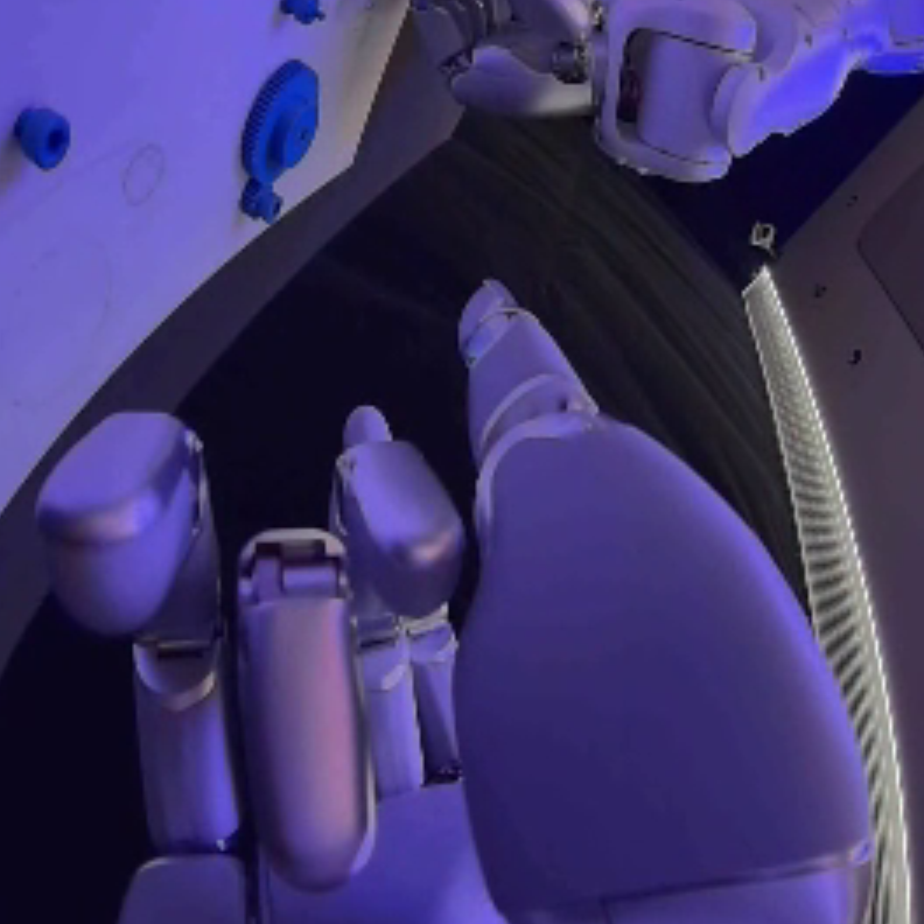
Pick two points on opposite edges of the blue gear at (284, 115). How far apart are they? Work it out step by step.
Real size: about 7.7 cm
Edges: (247, 211), (305, 64)
Size in the image = sqrt((305 - 247)^2 + (211 - 64)^2) = 158 px
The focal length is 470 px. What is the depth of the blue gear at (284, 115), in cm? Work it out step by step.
Distance = focal length * real size / size in the image = 470 * 7.7 / 158 = 22.9 cm
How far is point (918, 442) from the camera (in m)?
1.335
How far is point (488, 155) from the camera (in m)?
1.390
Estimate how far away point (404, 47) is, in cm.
33.7
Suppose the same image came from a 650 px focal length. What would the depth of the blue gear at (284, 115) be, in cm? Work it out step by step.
Distance = focal length * real size / size in the image = 650 * 7.7 / 158 = 31.7 cm
